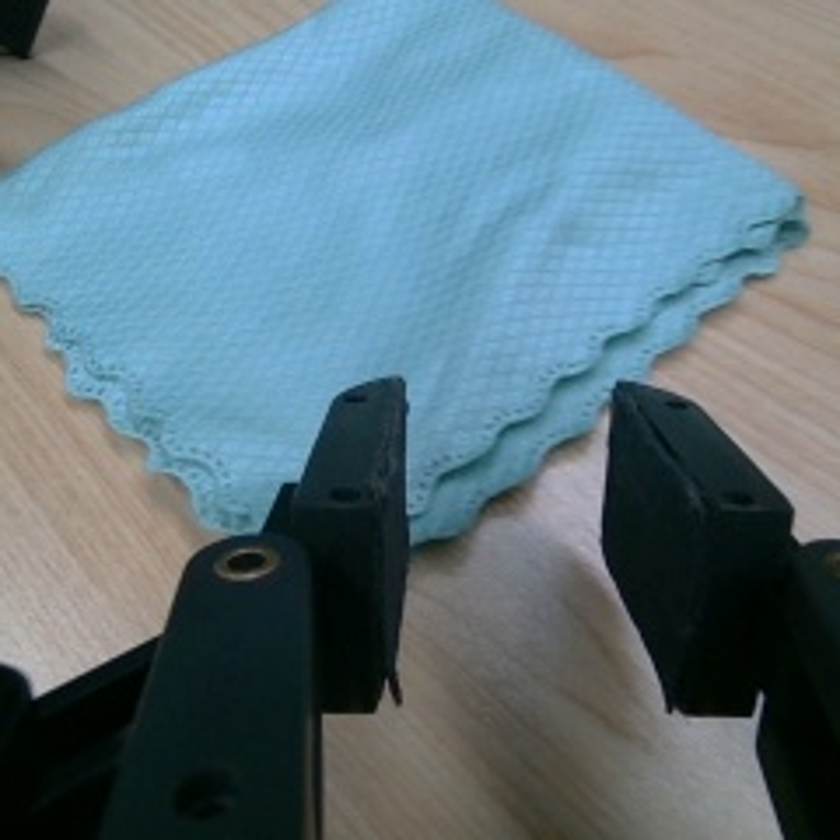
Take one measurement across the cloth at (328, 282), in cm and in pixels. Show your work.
Physical size: about 12.5 cm
Endpoints: (119, 429), (621, 77)
Size in pixels = sqrt((621 - 119)^2 + (429 - 77)^2) = 613 px
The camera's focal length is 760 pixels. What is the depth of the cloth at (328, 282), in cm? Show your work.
Distance from the camera = focal length * physical size / size in pixels = 760 * 12.5 / 613 = 15.5 cm
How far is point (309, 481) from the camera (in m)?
0.075
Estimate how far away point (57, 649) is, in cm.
11.3
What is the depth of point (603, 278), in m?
0.142
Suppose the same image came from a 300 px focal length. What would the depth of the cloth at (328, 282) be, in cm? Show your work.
Distance from the camera = focal length * physical size / size in pixels = 300 * 12.5 / 613 = 6.1 cm
